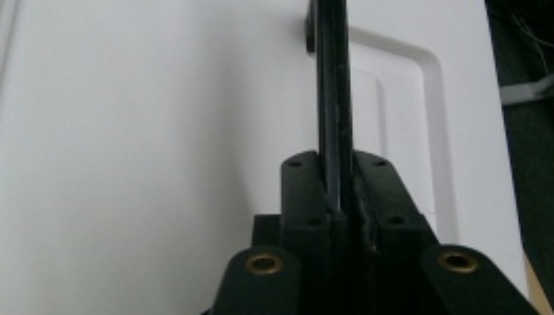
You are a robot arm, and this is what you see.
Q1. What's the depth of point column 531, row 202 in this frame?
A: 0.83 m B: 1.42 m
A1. B

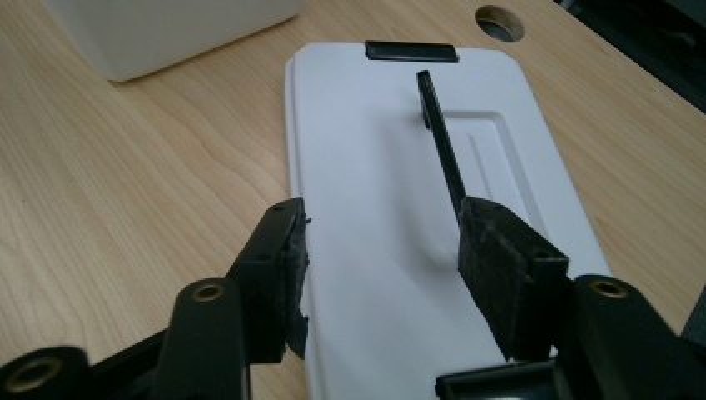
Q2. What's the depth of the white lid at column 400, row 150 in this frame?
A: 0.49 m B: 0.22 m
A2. B

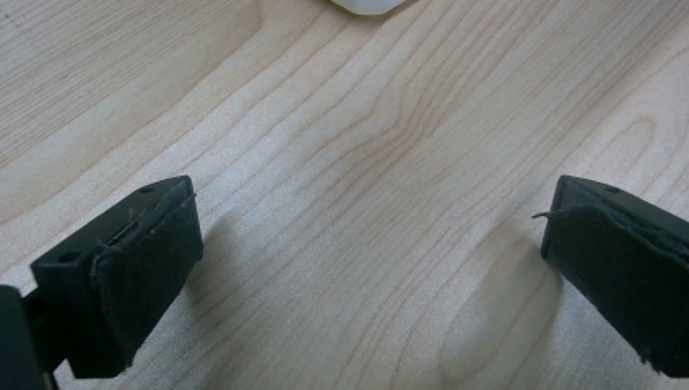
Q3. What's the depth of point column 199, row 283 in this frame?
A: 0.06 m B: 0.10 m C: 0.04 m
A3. B

